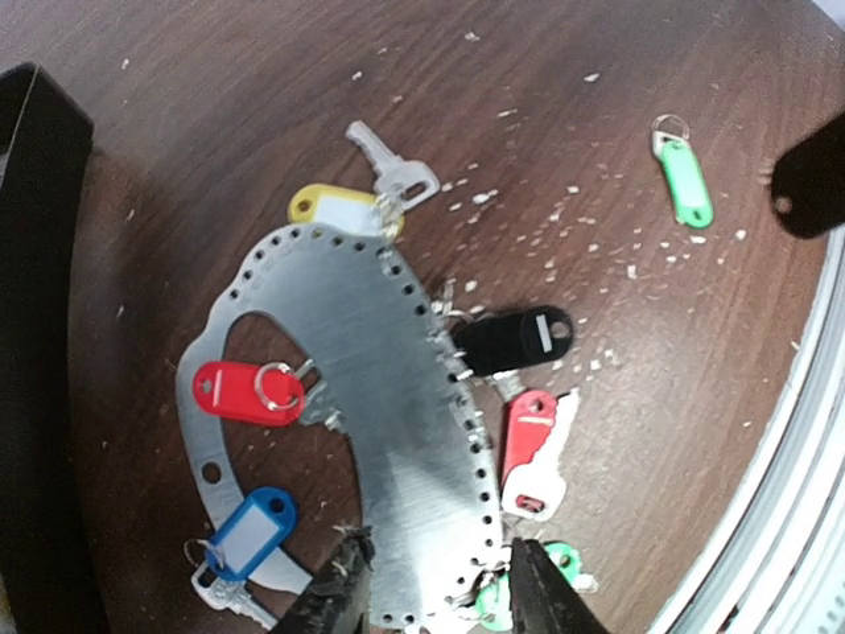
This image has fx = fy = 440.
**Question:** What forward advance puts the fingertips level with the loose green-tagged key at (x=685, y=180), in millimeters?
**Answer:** 147mm

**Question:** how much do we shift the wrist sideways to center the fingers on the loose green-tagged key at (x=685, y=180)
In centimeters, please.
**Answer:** 12.4cm to the right

